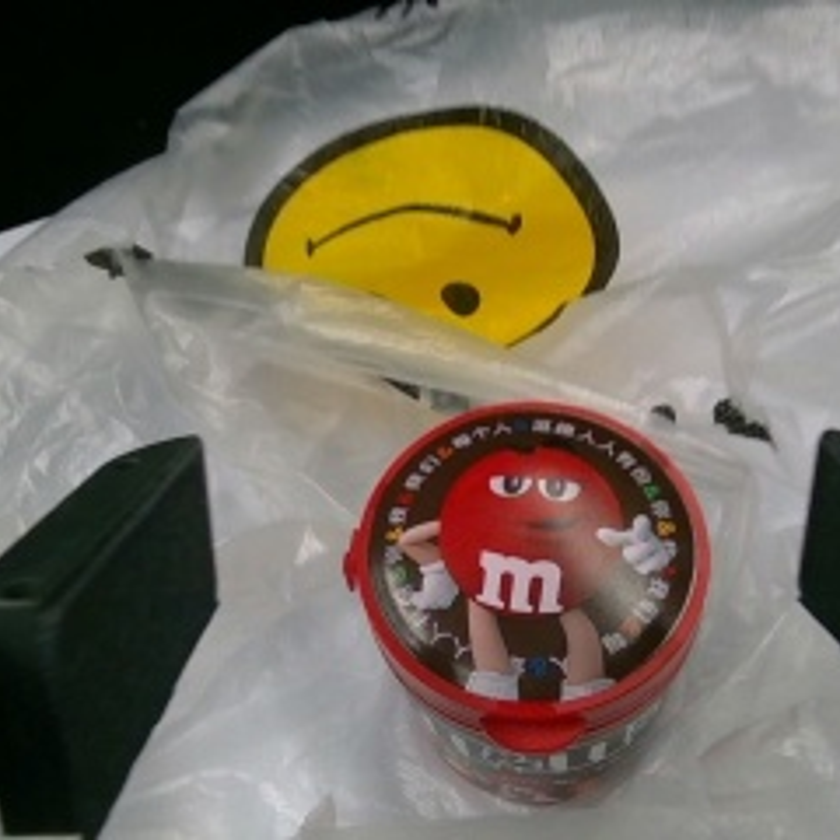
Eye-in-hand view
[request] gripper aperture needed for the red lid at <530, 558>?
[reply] A gripper closing on the red lid at <530, 558> needs an opening of about 6.3 cm.
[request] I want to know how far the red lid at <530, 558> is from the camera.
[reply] The z-distance from the camera to the red lid at <530, 558> is 13.4 cm.
